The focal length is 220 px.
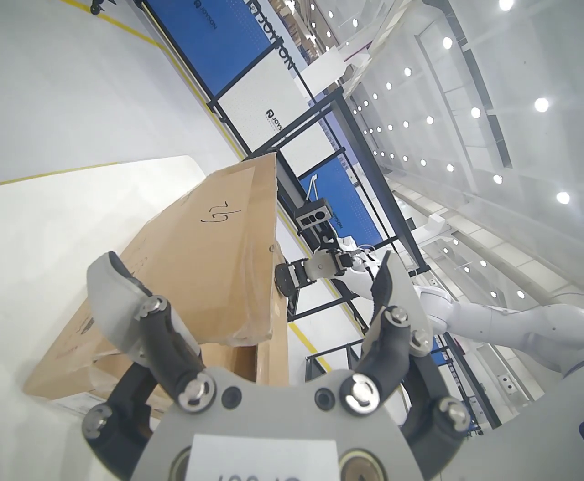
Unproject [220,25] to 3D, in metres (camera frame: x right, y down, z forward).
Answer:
(-0.674, -2.532, 2.359)

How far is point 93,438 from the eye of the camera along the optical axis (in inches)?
2.28

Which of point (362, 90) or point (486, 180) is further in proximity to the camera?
point (362, 90)

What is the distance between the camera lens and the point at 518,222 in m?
3.861

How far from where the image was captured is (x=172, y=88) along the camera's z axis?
217.9 cm

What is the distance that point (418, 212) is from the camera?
5554 millimetres

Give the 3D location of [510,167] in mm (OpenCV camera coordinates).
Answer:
(4115, -1366, 3581)

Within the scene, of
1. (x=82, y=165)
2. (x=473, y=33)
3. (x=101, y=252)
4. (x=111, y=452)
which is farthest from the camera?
(x=473, y=33)

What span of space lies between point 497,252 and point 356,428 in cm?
591.5

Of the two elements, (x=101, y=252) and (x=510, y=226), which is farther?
(x=510, y=226)

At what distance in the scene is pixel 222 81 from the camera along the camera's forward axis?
261.3cm

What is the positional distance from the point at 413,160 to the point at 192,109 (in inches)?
217.04

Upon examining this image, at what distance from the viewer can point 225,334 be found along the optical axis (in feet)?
0.355

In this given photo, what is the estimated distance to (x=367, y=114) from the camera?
5686mm

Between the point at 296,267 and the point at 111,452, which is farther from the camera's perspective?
the point at 296,267

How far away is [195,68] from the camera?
259.2cm

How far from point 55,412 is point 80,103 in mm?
1640

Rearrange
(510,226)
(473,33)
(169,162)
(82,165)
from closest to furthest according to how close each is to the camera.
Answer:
(169,162)
(82,165)
(473,33)
(510,226)

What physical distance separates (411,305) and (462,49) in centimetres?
517.5

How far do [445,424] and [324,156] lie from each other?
10.134 feet

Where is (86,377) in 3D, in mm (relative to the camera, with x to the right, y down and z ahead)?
(-133, 92, 140)

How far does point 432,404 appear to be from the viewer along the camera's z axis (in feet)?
0.215

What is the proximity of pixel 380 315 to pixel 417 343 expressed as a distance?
15 millimetres
